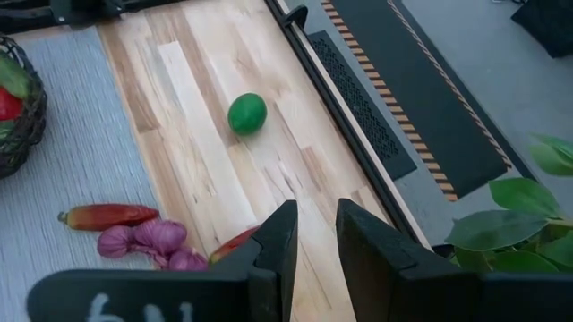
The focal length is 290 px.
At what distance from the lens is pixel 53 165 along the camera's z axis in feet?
1.56

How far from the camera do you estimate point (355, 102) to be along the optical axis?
0.96 m

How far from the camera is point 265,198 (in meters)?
0.52

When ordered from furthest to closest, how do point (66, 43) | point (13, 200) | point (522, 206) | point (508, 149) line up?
point (508, 149)
point (66, 43)
point (13, 200)
point (522, 206)

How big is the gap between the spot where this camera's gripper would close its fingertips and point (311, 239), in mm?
413

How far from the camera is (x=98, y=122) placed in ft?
1.69

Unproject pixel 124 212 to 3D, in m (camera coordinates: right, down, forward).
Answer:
(-0.253, 0.077, 0.442)

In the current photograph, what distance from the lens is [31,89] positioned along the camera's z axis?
43.4cm

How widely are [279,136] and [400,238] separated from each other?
50.1 centimetres

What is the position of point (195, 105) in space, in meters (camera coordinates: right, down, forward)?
(-0.182, -0.110, 0.561)

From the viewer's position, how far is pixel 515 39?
208.4 cm

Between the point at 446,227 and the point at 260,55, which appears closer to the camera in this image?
the point at 260,55

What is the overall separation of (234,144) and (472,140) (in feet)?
5.30

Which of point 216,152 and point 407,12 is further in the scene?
point 407,12

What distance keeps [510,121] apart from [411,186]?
0.88 metres

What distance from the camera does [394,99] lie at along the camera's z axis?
1.68 metres

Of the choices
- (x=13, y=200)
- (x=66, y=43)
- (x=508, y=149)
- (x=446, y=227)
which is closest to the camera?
(x=13, y=200)

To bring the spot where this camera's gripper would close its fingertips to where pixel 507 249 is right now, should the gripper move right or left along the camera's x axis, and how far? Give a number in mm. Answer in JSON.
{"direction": "right", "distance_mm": 103}

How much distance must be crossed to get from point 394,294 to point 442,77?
2066mm

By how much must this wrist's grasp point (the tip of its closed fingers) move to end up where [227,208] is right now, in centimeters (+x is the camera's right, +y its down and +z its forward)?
(-11.7, 6.1, 39.1)

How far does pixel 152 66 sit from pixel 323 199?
1.407 feet

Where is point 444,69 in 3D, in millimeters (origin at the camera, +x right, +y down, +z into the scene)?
(997, -601, 1846)

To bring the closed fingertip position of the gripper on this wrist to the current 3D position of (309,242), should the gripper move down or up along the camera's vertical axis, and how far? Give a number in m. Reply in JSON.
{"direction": "down", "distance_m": 0.121}

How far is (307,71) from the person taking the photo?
63.3 centimetres

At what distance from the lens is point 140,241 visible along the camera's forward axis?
41.8 centimetres

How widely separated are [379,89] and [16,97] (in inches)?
62.82
